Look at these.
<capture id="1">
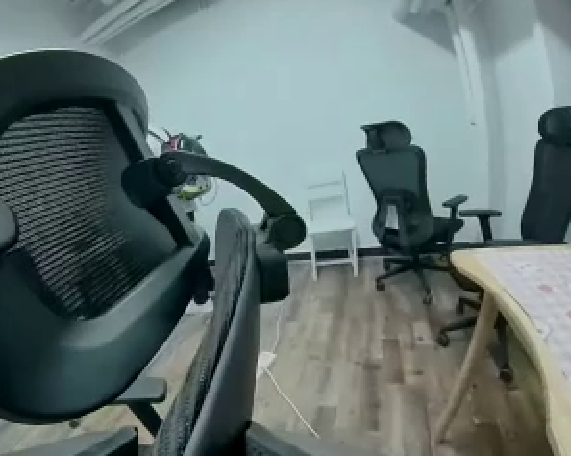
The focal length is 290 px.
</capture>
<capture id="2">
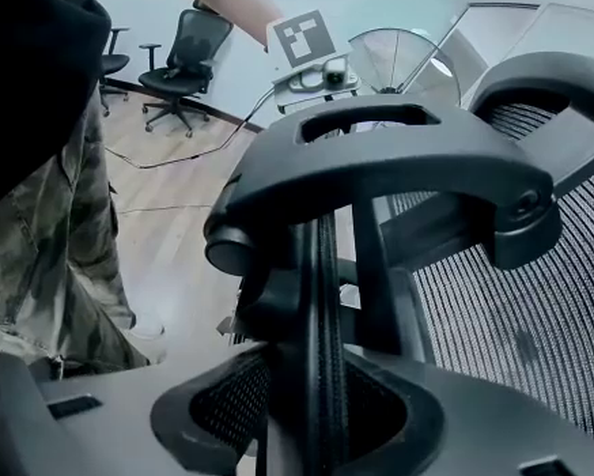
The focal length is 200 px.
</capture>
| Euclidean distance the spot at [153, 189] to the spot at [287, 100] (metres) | 1.34 |
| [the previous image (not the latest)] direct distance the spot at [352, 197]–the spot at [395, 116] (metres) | 0.74 |
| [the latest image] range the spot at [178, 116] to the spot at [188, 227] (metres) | 1.22 |
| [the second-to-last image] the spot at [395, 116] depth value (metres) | 2.41 |
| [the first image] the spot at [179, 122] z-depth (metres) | 2.73 |
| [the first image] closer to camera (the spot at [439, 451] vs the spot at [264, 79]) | spot at [439, 451] |
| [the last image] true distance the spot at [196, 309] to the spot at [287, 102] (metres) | 1.00 |
